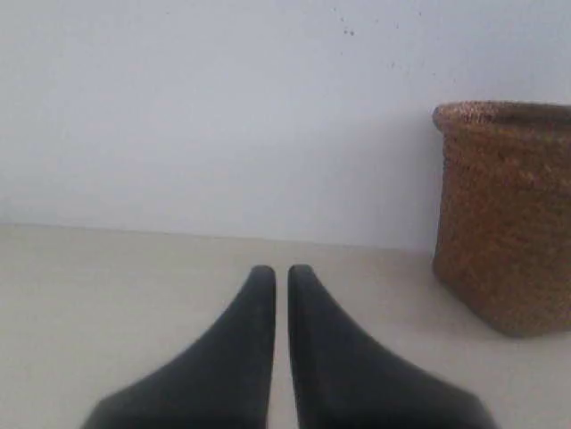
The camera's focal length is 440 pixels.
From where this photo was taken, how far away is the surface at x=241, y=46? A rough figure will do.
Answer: Roughly 62cm.
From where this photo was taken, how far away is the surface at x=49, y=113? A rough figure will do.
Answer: Roughly 65cm.
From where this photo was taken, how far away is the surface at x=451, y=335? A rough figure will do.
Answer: Roughly 50cm.
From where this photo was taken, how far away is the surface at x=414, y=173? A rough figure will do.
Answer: Roughly 66cm.
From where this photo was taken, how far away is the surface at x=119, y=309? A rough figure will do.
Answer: Roughly 50cm.
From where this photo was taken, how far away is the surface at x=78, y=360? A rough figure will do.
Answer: Roughly 42cm.
